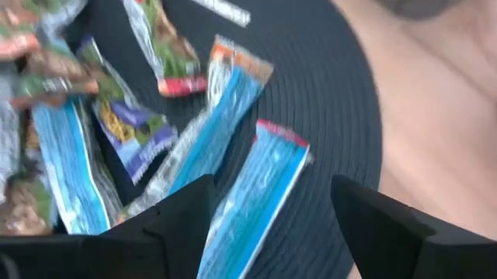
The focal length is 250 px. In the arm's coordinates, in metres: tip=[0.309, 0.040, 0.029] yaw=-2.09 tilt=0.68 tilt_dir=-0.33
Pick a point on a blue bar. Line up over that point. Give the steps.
Blue bar: pixel (253, 193)
Going straight down, the gripper lands at: (277, 191)
Error right in the picture ~ -0.013 m
Error up in the picture ~ -0.002 m
Picture right, in the arm's axes = (cos(yaw), sin(yaw)) = (cos(-2.09), sin(-2.09)) = (-0.496, -0.868)
Picture up, in the arm's axes = (-sin(yaw), cos(yaw)) = (0.868, -0.496)
Move = error right * picture right + error up * picture up = -0.013 * (-0.496, -0.868) + (-0.002) * (0.868, -0.496) = (0.005, 0.012) m
Goal = tip + move = (0.309, 0.040) + (0.005, 0.012) = (0.314, 0.052) m
Distance to move = sqrt(0.005**2 + 0.012**2) = 0.013 m
Already lined up (within 0.02 m)? 0.013 < 0.02, so yes
